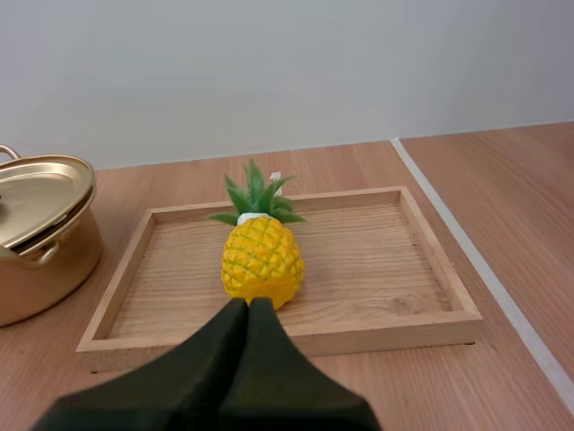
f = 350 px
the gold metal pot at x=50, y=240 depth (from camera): 0.252 m
